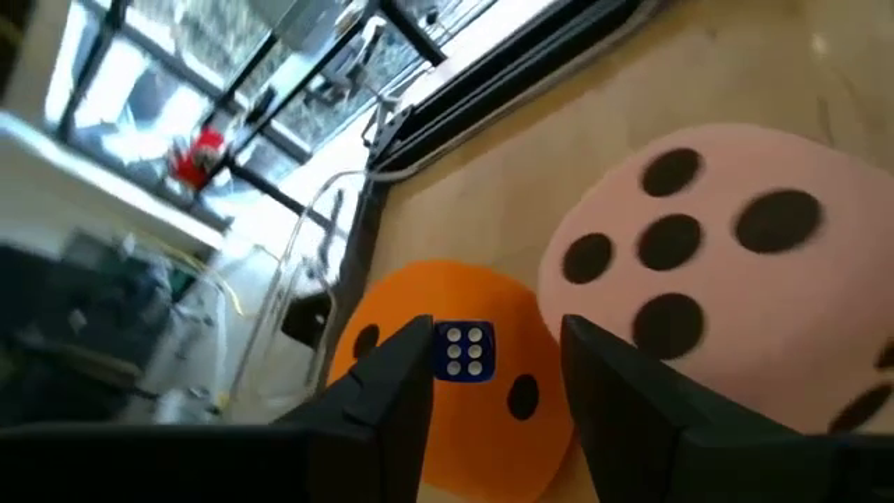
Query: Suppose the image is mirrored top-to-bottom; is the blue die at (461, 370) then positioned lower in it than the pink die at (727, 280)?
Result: no
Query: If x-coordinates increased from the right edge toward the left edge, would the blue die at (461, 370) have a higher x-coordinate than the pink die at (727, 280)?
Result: yes
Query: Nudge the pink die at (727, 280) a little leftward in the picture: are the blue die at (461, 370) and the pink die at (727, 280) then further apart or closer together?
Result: closer together
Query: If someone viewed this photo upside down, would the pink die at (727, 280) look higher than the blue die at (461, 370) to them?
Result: no
